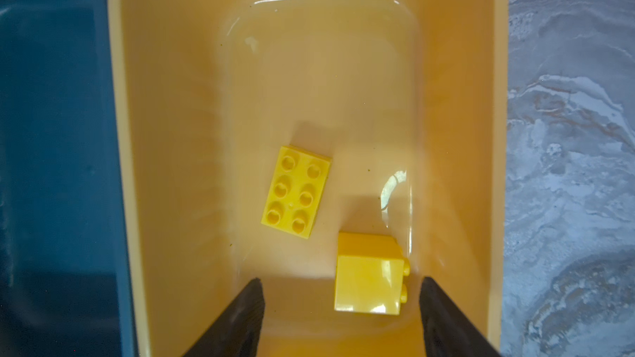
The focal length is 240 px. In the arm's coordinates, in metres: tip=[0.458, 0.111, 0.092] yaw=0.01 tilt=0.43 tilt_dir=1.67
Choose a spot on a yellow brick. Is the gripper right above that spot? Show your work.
Yellow brick: pixel (368, 276)
Where the gripper would land: (340, 239)
Error right in the image ≈ 0.017 m
Error up in the image ≈ -0.016 m
Image right, in the arm's axes = (cos(yaw), sin(yaw)) = (cos(0.01), sin(0.01)) = (1.000, 0.010)
Image up, in the arm's axes = (-sin(yaw), cos(yaw)) = (-0.010, 1.000)
Move = error right × image right + error up × image up = 0.017 × (1.000, 0.010) + (-0.016) × (-0.010, 1.000) = (0.017, -0.016) m
Target = tip + move = (0.458, 0.111) + (0.017, -0.016) = (0.475, 0.095) m
Length of the move = √(0.017² + (-0.016)²) = 0.023 m
Lined up (within 0.02 m)? 0.023 ≥ 0.02, so no
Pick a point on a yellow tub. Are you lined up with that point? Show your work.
Yellow tub: pixel (164, 133)
Where the gripper would land: (340, 239)
Error right in the image ≈ -0.085 m
Error up in the image ≈ 0.060 m
Image right, in the arm's axes = (cos(yaw), sin(yaw)) = (cos(0.01), sin(0.01)) = (1.000, 0.010)
Image up, in the arm's axes = (-sin(yaw), cos(yaw)) = (-0.010, 1.000)
Move = error right × image right + error up × image up = -0.085 × (1.000, 0.010) + 0.060 × (-0.010, 1.000) = (-0.086, 0.059) m
Target = tip + move = (0.458, 0.111) + (-0.086, 0.059) = (0.372, 0.170) m
Length of the move = √((-0.086)² + 0.059²) = 0.104 m
Lined up (within 0.02 m)? 0.104 ≥ 0.02, so no
